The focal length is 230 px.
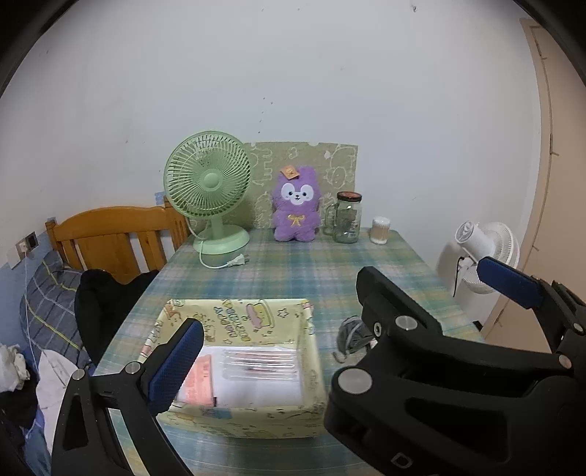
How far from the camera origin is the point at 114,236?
70.0cm

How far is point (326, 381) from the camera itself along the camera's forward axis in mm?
280

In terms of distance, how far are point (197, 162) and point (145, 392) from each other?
1.617 feet

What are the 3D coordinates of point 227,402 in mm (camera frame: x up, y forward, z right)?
(-188, 237, -87)

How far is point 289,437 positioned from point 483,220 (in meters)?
1.09

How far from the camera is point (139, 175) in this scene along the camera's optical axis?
62.2cm

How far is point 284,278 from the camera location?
19.64 inches

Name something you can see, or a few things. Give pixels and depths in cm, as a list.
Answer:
- patterned box (256, 420): 15.9 cm

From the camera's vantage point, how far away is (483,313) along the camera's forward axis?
1065mm

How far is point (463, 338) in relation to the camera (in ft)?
1.03

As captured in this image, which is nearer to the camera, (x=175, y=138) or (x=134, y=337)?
(x=134, y=337)

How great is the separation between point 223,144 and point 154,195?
1.312 ft

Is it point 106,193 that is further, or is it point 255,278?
point 106,193

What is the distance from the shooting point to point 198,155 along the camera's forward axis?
17.14 inches

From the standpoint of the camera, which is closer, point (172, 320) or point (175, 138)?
point (172, 320)

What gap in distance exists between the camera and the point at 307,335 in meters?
0.24

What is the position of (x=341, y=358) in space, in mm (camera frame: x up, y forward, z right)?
(-156, 314, 70)

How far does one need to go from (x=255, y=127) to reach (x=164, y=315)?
0.58m
